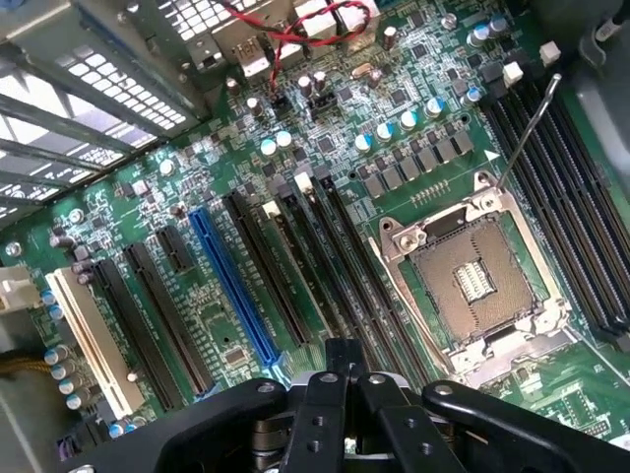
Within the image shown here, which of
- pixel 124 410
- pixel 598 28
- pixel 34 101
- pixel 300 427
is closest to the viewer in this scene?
pixel 300 427

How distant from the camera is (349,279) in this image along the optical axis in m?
0.205

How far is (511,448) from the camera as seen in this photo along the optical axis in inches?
3.42

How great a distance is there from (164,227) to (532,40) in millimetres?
218

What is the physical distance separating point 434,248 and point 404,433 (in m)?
0.136

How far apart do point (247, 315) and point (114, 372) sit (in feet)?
0.255

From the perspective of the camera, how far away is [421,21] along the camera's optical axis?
0.203m

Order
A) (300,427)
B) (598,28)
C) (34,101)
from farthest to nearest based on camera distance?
(598,28), (34,101), (300,427)

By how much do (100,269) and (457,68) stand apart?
218 millimetres

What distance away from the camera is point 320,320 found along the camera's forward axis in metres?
0.211

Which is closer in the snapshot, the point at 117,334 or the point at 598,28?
the point at 598,28

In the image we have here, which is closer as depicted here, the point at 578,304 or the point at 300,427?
the point at 300,427

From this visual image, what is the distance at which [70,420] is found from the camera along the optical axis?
0.705 feet

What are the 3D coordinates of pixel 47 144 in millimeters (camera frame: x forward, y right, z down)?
(163, -113, -41)

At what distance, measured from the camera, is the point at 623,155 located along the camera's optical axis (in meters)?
0.195

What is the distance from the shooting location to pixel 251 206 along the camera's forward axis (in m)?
0.212

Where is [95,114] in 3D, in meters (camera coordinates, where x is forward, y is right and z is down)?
(0.158, -0.090, -0.052)

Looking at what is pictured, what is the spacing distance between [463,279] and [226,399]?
0.150m

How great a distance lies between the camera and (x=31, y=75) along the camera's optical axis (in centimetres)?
12.0

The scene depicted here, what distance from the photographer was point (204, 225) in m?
0.203

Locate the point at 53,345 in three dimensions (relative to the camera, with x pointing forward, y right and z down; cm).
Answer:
(21.9, -14.9, 6.0)

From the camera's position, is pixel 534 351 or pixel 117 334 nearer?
pixel 534 351

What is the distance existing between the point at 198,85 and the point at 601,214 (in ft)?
0.731
